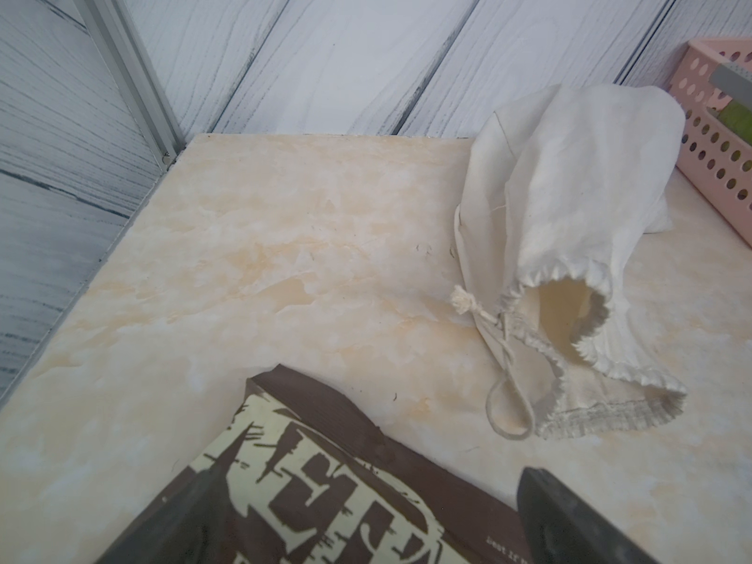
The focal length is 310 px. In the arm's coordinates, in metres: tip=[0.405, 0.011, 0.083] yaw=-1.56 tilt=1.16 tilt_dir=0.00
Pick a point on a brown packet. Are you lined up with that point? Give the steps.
Brown packet: pixel (330, 493)
Going straight down, the gripper lands at: (363, 498)
Gap right in the picture ~ -0.013 m
Gap up in the picture ~ 0.001 m
Picture right, in the arm's axes = (cos(yaw), sin(yaw)) = (cos(-1.56), sin(-1.56)) = (0.011, -1.000)
Picture up, in the arm's axes = (-sin(yaw), cos(yaw)) = (1.000, 0.011)
Move = gap right * picture right + gap up * picture up = -0.013 * (0.011, -1.000) + 0.001 * (1.000, 0.011) = (0.001, 0.013) m
Target = tip + move = (0.405, 0.011) + (0.001, 0.013) = (0.406, 0.024) m
Length of the move = sqrt(0.001**2 + 0.013**2) = 0.013 m
Lined up (within 0.02 m)? 0.013 < 0.02, so yes
